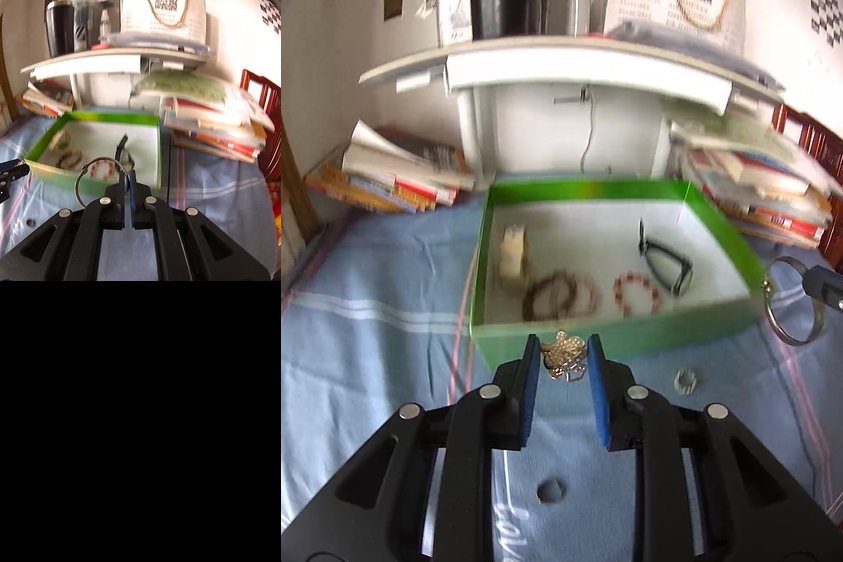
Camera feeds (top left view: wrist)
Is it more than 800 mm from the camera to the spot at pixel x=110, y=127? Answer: No
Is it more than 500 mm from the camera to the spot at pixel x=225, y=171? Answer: No
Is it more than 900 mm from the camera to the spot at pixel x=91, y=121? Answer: No
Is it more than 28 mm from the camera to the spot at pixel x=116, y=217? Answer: Yes
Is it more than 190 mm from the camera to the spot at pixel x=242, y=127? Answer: Yes
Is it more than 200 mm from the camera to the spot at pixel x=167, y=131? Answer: Yes
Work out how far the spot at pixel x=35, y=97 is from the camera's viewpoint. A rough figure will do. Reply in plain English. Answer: I'd say 362 mm.
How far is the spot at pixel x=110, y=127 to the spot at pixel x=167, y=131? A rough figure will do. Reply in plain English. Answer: My estimate is 172 mm.
